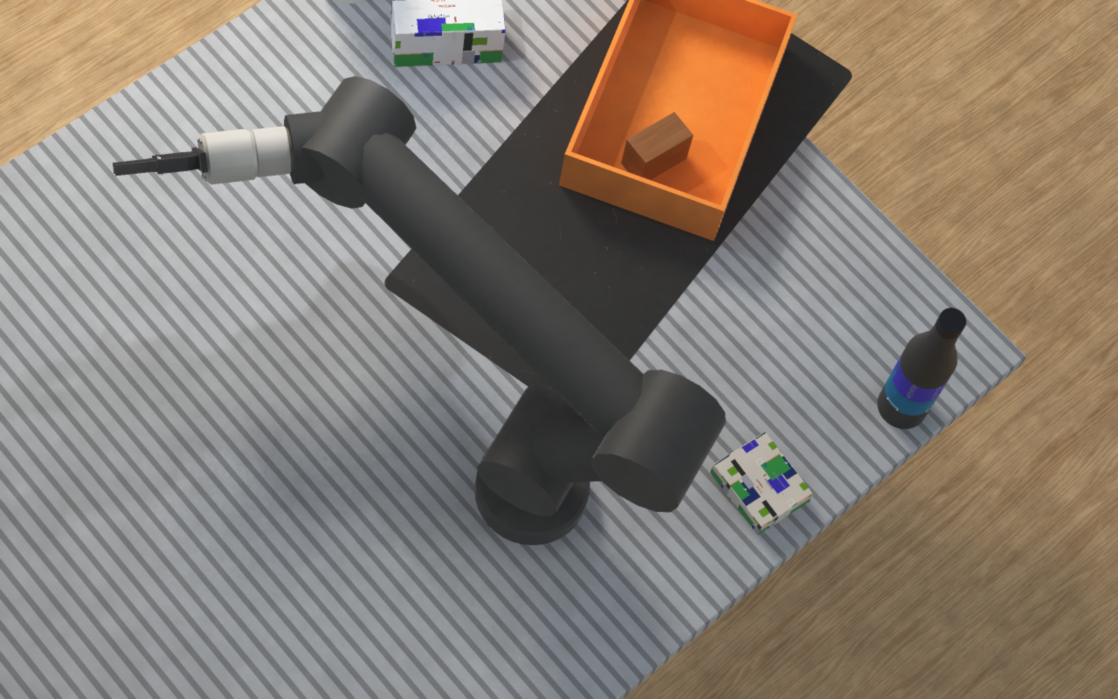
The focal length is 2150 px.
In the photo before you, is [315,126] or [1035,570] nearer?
[315,126]

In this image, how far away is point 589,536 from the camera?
2429 millimetres

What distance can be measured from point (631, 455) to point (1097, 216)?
5.305 feet

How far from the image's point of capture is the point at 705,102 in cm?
268.5

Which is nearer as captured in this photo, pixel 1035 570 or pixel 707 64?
pixel 707 64

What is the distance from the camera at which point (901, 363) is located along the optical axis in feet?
7.949

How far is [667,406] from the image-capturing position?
2.123m

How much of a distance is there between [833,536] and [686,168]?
78.2 cm

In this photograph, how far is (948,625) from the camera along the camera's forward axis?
10.328 feet

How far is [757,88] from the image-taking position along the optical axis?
8.861 ft

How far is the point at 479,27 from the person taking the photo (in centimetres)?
261.7

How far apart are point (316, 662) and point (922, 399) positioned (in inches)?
29.16

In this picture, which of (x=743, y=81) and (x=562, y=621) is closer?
(x=562, y=621)

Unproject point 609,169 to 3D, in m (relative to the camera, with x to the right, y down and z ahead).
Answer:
(0.059, -0.212, 2.547)

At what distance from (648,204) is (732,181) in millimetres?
106

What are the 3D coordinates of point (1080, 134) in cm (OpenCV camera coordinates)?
(85.6, -35.3, 353.3)

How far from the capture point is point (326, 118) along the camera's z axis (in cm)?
231.8
